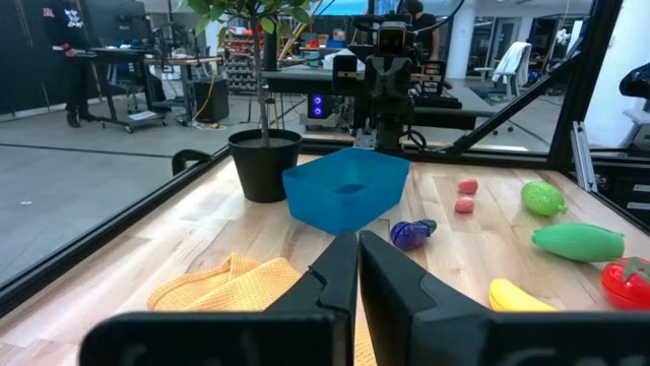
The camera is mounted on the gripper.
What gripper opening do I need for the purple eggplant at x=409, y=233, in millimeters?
Around 34 millimeters.
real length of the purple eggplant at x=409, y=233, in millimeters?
Around 59 millimeters.
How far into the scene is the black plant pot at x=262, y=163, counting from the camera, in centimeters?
Around 53.5 centimeters.
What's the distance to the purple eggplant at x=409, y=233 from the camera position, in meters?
Around 0.442 meters.
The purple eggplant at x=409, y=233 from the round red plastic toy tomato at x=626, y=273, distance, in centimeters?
Around 22.8 centimeters.
